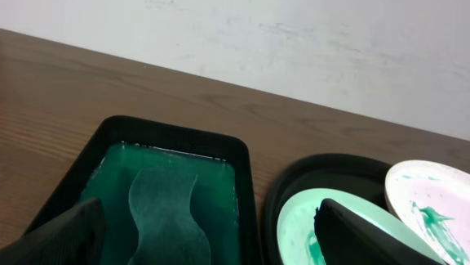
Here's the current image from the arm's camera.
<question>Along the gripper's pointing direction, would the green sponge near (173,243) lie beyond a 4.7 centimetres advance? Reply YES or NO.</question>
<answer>YES</answer>
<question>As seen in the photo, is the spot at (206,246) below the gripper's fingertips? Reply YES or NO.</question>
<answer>YES</answer>
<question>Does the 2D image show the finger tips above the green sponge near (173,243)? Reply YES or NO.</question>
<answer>YES</answer>
